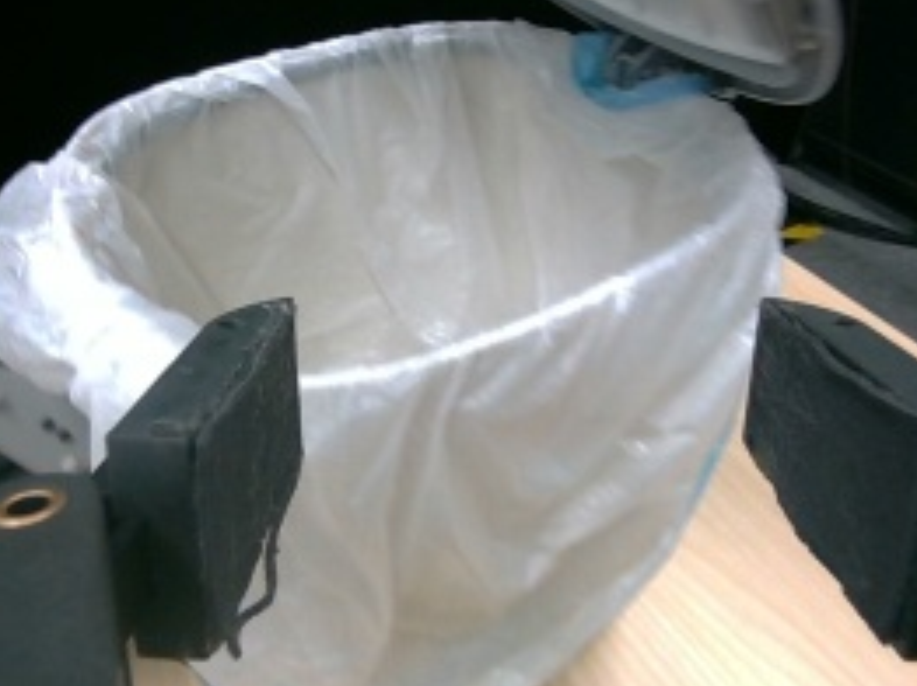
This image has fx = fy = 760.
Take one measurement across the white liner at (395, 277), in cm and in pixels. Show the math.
Physical size: about 24.2 cm
Edge pixels: (255, 61), (615, 616)
Size in the image = sqrt((615 - 255)^2 + (616 - 61)^2) = 662 px
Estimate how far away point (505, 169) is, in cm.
34.3
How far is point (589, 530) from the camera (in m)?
0.225
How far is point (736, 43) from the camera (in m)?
0.235
